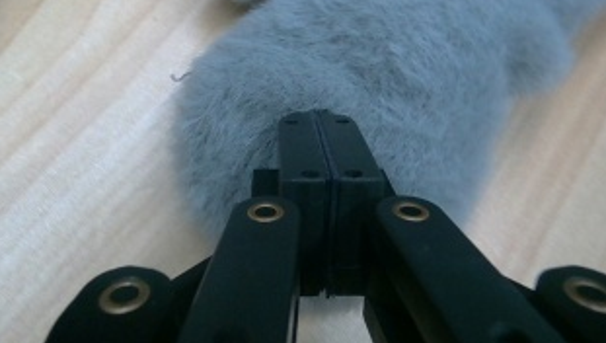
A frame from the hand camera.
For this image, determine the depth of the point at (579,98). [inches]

Around 6.1 inches.

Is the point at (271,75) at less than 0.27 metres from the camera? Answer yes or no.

Yes.

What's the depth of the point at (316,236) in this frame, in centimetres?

Around 8.3 centimetres.

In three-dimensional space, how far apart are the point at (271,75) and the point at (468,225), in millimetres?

Around 70 millimetres.

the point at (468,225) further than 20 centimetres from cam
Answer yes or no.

No.

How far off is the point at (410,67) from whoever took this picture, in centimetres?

Around 11.5 centimetres.

